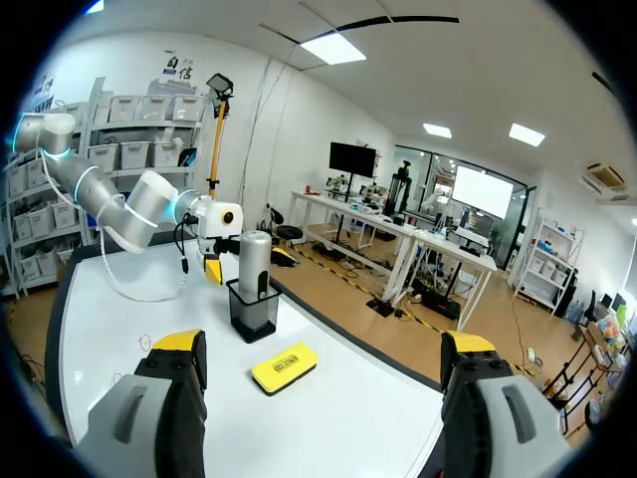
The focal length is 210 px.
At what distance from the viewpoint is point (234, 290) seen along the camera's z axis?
35.1 cm

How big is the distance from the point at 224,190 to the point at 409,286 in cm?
243.8

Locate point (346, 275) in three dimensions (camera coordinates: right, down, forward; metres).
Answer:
(0.261, 0.357, 2.365)

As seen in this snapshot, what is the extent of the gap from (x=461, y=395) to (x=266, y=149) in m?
2.91

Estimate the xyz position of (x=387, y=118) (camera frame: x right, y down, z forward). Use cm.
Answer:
(142.4, -281.6, 393.2)

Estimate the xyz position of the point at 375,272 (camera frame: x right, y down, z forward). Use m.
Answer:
(0.652, 0.357, 2.574)

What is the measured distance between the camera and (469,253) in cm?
149.9

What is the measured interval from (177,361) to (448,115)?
420.5 centimetres

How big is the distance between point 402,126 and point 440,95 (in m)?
2.16

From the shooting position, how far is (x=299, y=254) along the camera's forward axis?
104.54 inches

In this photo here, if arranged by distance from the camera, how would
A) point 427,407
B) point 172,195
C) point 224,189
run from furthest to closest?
point 224,189 → point 172,195 → point 427,407

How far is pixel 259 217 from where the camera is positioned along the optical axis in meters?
2.83

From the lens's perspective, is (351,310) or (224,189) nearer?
(351,310)

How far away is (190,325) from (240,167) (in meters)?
2.41

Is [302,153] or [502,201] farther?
[302,153]

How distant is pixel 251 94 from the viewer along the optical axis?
2.00 m

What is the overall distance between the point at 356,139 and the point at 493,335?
4104 mm

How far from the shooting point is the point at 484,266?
1271 millimetres

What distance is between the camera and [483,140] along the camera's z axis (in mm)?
3037

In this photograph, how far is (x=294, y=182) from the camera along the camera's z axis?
10.198 ft

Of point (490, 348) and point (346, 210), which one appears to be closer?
point (490, 348)

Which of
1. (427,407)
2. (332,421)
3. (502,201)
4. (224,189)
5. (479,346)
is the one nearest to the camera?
(479,346)

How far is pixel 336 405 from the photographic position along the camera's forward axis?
0.25m
